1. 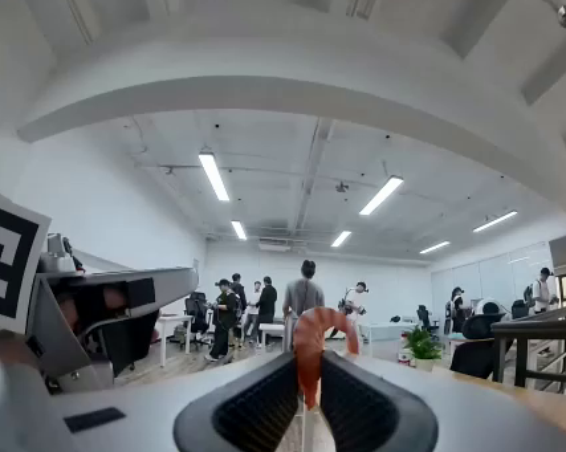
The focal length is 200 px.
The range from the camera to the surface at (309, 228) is 20.7 feet.
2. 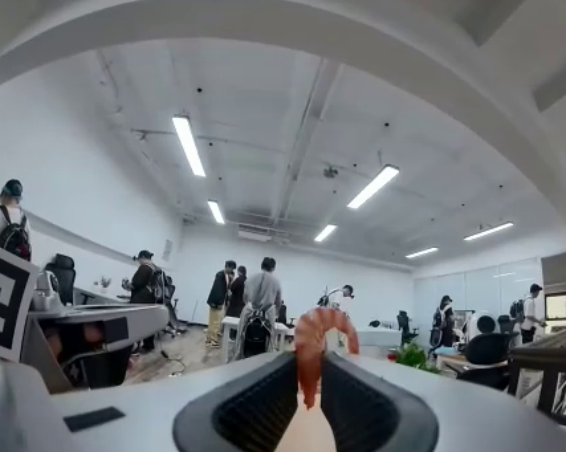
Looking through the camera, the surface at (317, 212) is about 18.1 feet away.
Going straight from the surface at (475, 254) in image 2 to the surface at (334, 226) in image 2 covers 13.5 feet.
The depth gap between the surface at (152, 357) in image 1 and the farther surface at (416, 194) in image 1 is 3.9 feet.
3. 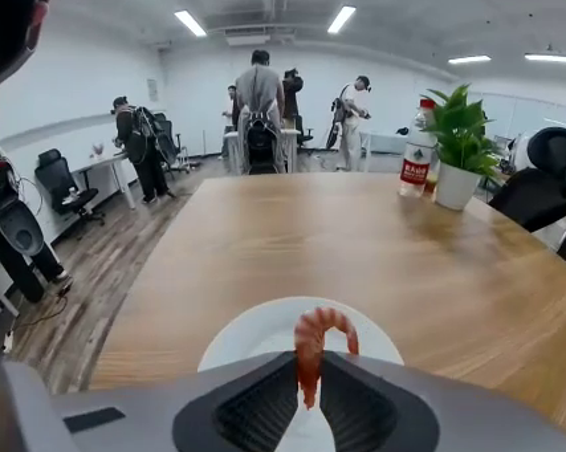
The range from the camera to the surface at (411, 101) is 15.0 feet.
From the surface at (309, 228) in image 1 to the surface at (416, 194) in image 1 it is 10.8 feet.
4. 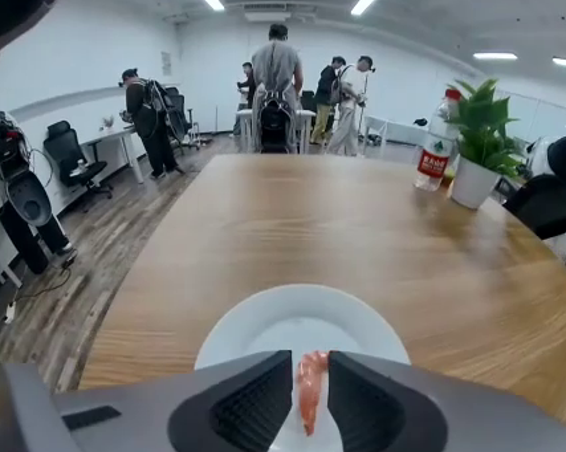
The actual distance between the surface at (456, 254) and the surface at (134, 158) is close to 10.9 feet.
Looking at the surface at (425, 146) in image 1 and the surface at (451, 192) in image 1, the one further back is the surface at (451, 192) in image 1.
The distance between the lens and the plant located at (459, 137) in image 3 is 1.1 feet.
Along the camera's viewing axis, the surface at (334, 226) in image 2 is 14.8 feet out.
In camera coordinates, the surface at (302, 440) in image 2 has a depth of 1.3 feet.
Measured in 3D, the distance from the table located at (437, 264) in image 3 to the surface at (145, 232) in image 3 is 8.2 feet.
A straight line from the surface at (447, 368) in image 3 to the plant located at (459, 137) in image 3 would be 1.6 feet long.
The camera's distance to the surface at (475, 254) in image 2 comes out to 13.1 feet.
